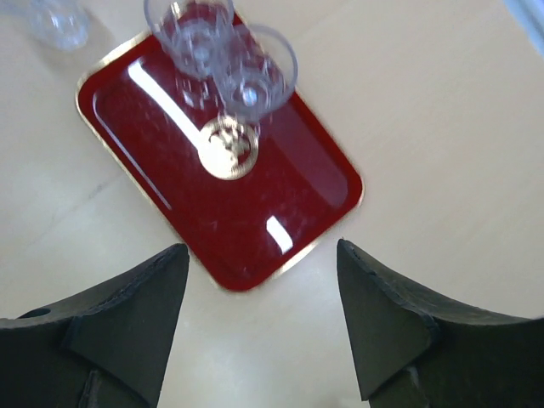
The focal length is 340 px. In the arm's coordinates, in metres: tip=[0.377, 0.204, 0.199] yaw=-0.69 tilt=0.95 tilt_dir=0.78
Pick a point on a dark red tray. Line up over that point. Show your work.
Dark red tray: pixel (250, 225)
Going straight down, the gripper lands at: (243, 239)
Error right in the picture: about 0.006 m
Error up in the picture: about 0.013 m
Picture right, in the arm's axes = (cos(yaw), sin(yaw)) = (cos(-0.69), sin(-0.69)) = (0.771, -0.637)
Picture up, in the arm's axes = (-sin(yaw), cos(yaw)) = (0.637, 0.771)
Move = error right * picture right + error up * picture up = 0.006 * (0.771, -0.637) + 0.013 * (0.637, 0.771) = (0.013, 0.006) m
Goal = tip + move = (0.377, 0.204) + (0.013, 0.006) = (0.390, 0.210) m
Distance to move = sqrt(0.013^2 + 0.006^2) = 0.014 m
Lined up already (within 0.02 m)? 0.014 < 0.02, so yes
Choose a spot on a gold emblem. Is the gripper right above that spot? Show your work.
Gold emblem: pixel (229, 149)
Going straight down, the gripper lands at: (243, 239)
Error right in the picture: about -0.012 m
Error up in the picture: about 0.084 m
Picture right, in the arm's axes = (cos(yaw), sin(yaw)) = (cos(-0.69), sin(-0.69)) = (0.771, -0.637)
Picture up, in the arm's axes = (-sin(yaw), cos(yaw)) = (0.637, 0.771)
Move = error right * picture right + error up * picture up = -0.012 * (0.771, -0.637) + 0.084 * (0.637, 0.771) = (0.044, 0.072) m
Goal = tip + move = (0.377, 0.204) + (0.044, 0.072) = (0.421, 0.276) m
Distance to move = sqrt(0.044^2 + 0.072^2) = 0.084 m
Lined up (within 0.02 m)? 0.084 >= 0.02, so no
